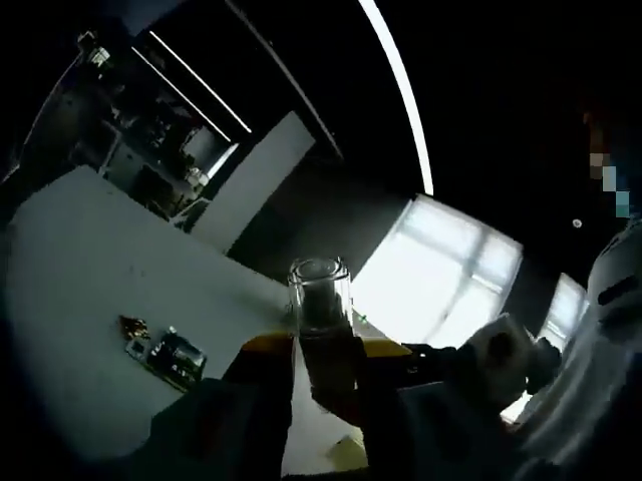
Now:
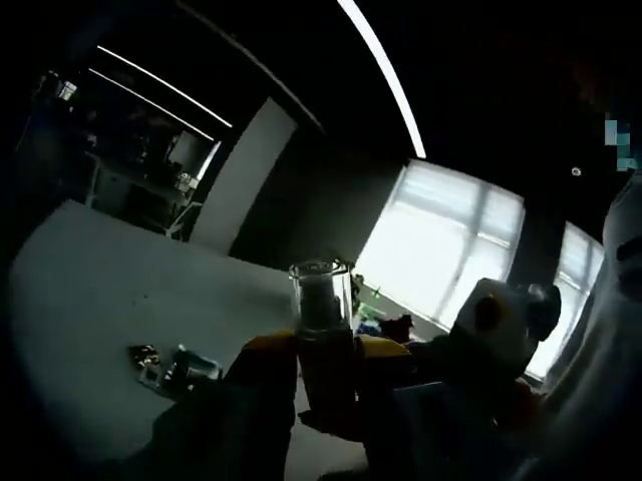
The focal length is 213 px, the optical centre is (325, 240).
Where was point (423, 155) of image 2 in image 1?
[431, 192]
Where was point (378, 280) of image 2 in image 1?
[366, 307]
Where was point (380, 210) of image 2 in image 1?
[381, 240]
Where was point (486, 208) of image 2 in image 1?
[483, 252]
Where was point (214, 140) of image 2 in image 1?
[230, 142]
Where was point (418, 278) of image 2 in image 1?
[407, 310]
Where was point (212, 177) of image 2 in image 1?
[223, 178]
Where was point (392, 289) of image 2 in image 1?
[380, 318]
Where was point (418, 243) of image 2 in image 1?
[412, 276]
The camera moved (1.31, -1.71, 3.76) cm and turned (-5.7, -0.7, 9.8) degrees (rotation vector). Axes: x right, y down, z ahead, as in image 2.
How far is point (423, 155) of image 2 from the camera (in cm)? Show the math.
Same point in image 1: (431, 192)
Lens distortion: too large to triangulate
Depth ≈ 225.1 cm
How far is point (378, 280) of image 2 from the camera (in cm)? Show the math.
Same point in image 1: (366, 307)
Lens distortion: small
With the camera's turn undone = (366, 307) rotated by (5.7, 0.7, -9.8) degrees = (376, 277)
Shift in y = 277 - 280 = -3 px, too small to triangulate
Depth ≈ 255.2 cm
